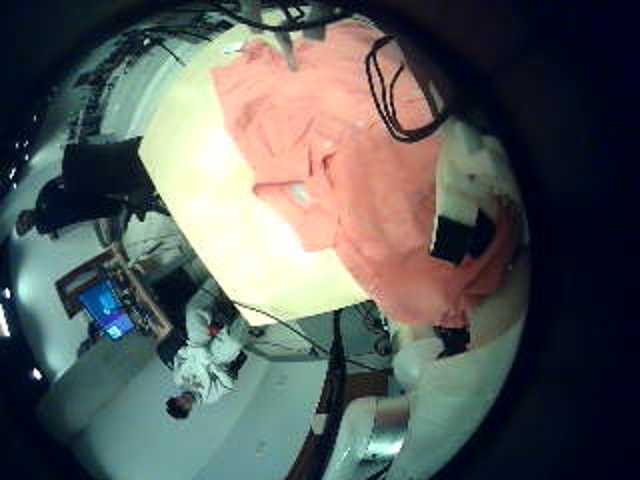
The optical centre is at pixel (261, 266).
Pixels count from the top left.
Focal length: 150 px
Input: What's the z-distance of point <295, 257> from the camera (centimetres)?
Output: 30.1
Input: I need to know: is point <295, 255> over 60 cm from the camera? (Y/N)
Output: N
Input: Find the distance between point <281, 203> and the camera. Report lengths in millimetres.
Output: 233
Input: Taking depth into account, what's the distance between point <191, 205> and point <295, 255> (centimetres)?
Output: 29.8
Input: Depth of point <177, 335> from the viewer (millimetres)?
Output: 1371
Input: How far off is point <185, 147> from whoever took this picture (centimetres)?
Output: 28.2
